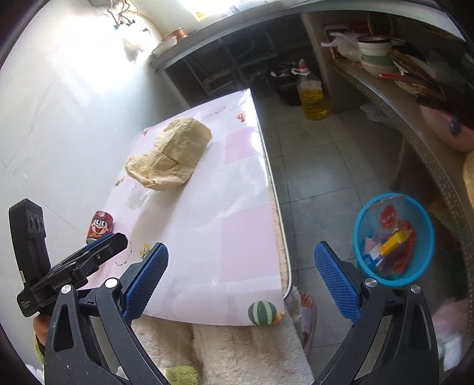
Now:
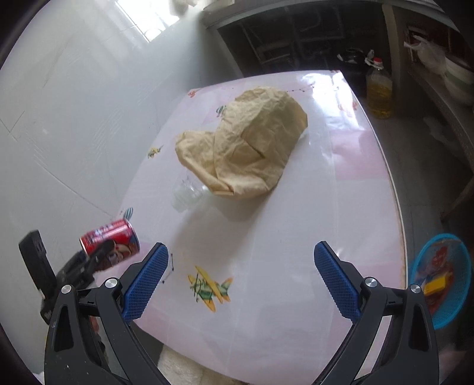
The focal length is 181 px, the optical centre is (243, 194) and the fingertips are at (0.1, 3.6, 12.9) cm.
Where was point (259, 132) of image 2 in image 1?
[174, 148]
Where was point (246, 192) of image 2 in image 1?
[164, 183]
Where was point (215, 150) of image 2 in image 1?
[148, 164]
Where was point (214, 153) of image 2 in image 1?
[147, 166]
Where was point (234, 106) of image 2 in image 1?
[161, 135]
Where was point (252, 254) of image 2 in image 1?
[173, 225]
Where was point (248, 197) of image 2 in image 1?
[168, 188]
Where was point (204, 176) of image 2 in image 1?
[140, 179]
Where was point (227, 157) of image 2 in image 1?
[154, 166]
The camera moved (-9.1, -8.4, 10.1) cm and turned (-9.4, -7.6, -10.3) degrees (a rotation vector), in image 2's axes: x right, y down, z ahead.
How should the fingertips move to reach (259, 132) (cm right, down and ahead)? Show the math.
Match in image 1: (174, 148)
Lens distortion: too large to triangulate
Depth by eye ≈ 23.2 cm
Right of the camera ≈ 2.3 cm
Down from the camera ≈ -8.3 cm
Offset = (right, down, depth) - fingertips = (2.3, -8.3, 23.2) - (0.1, 3.6, 12.9) = (2.2, -11.9, 10.3) cm
Would the fingertips close on that exact spot? no
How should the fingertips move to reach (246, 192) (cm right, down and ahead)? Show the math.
Match in image 1: (164, 183)
Lens distortion: too large to triangulate
Depth by eye ≈ 21.1 cm
Right of the camera = (x - centre x) × depth / focal length = (246 - 243) × 21.1 / 181 = 0.3 cm
Down from the camera = (y - centre y) × depth / focal length = (192 - 194) × 21.1 / 181 = -0.2 cm
Offset = (right, down, depth) - fingertips = (0.3, -0.2, 21.1) - (0.1, 3.6, 12.9) = (0.2, -3.8, 8.2) cm
Would the fingertips close on that exact spot? no
